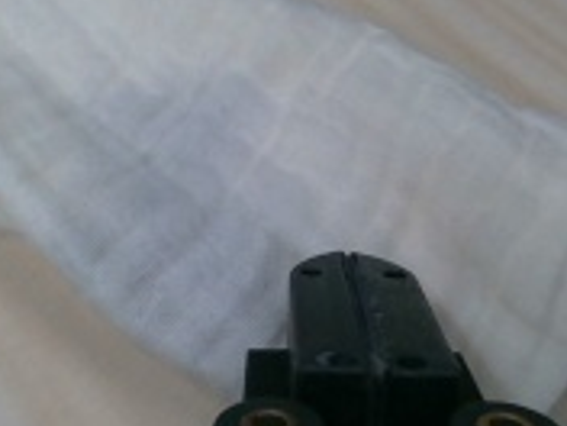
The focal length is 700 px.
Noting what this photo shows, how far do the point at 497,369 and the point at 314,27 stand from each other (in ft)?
0.231

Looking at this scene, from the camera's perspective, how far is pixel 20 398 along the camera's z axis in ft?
0.378

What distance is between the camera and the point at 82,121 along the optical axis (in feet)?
0.407

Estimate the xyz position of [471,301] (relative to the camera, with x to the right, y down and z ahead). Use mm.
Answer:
(26, 12, 96)

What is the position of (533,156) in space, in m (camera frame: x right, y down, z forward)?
(0.038, -0.008, 0.108)

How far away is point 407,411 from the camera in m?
0.071

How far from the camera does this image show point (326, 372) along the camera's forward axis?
0.072 meters

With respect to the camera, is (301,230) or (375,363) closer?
(375,363)

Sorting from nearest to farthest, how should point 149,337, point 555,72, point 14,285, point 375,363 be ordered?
point 375,363, point 149,337, point 14,285, point 555,72

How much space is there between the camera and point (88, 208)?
0.352 feet

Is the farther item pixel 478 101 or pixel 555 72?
pixel 555 72

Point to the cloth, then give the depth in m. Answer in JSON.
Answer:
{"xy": [211, 143], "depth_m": 0.120}

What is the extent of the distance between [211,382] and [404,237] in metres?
0.035

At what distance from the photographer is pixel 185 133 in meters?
0.121

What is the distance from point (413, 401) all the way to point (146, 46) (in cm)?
9.2

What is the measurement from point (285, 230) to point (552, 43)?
0.264ft

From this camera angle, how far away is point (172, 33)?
0.137 metres

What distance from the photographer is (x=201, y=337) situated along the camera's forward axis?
95mm
